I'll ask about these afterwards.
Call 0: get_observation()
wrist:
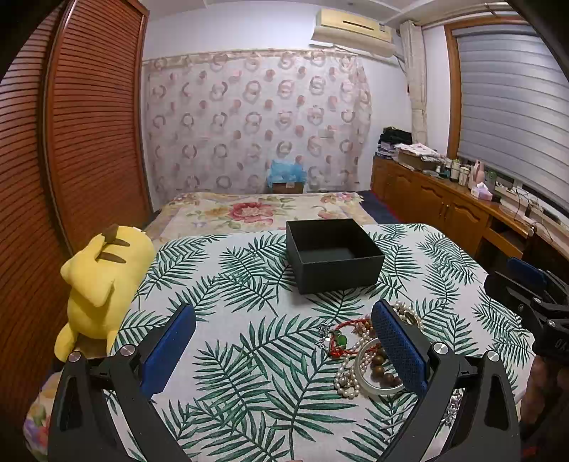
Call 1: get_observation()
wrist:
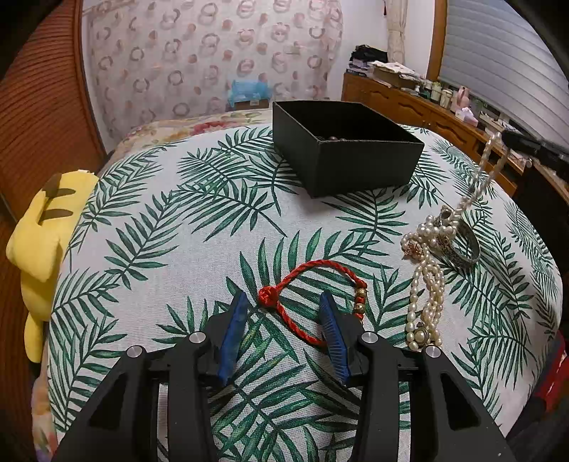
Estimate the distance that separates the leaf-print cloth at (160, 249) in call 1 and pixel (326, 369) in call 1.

0.144 meters

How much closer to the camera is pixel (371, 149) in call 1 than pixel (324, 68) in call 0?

1.471 meters

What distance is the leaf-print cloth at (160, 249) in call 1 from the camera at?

0.152 meters

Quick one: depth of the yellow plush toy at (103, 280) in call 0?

0.390 meters

